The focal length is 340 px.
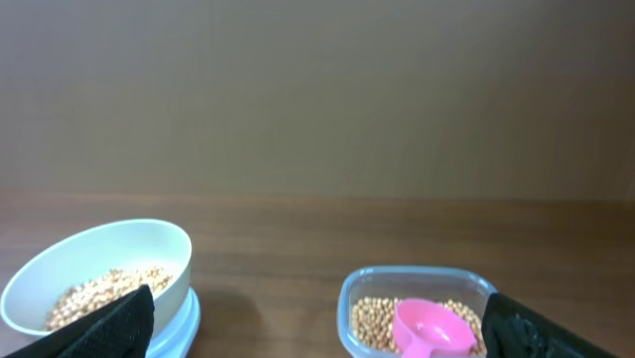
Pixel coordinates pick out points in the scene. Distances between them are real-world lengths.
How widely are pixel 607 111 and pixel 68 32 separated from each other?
90.9 centimetres

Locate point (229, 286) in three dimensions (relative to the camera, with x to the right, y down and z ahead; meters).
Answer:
(-0.119, 0.145, 0.460)

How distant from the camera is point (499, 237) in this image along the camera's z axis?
0.55 meters

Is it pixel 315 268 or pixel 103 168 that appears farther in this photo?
pixel 103 168

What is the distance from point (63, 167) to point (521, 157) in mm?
889

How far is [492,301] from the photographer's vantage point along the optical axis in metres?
0.09

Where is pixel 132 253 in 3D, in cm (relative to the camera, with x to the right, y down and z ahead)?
(-22.9, 9.3, 42.2)

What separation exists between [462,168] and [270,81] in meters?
0.38

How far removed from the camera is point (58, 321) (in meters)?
0.34

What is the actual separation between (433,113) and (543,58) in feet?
0.61

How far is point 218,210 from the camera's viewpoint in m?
0.64

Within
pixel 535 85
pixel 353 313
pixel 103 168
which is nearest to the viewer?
pixel 353 313

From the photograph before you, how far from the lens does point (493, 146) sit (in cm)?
60.9

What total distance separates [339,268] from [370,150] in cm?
23.8

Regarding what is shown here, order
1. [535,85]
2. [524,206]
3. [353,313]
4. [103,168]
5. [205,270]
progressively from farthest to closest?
[103,168] > [524,206] > [535,85] > [205,270] > [353,313]

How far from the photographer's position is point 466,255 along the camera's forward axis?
0.51 meters

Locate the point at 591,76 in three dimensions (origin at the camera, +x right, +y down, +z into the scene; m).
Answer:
(0.440, -0.164, 0.543)

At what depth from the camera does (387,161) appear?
0.64m

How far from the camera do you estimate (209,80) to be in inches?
23.22

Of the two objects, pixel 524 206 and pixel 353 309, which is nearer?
pixel 353 309

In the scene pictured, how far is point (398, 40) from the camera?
0.54m

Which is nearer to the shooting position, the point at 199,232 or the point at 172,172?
the point at 199,232

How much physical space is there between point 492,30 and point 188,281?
55.1cm
